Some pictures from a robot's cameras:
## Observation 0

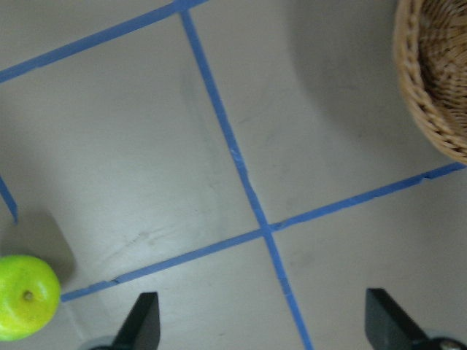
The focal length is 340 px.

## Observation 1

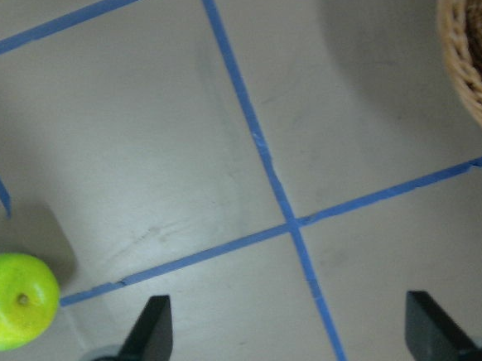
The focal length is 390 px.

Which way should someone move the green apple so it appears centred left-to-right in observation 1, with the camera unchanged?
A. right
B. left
A.
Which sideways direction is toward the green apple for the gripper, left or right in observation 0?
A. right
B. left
B.
